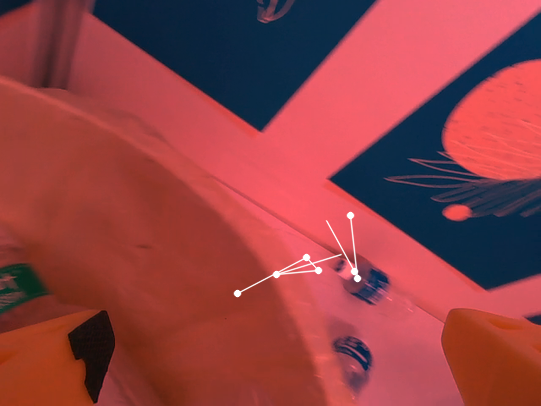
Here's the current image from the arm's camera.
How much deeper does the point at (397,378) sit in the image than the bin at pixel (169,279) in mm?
About 396mm.
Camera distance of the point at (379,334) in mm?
About 590mm.
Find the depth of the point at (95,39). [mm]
About 412mm.
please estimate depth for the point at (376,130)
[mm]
About 434mm.
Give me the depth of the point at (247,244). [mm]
About 130mm.
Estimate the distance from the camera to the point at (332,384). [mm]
About 121mm.
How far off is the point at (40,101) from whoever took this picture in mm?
About 116mm.
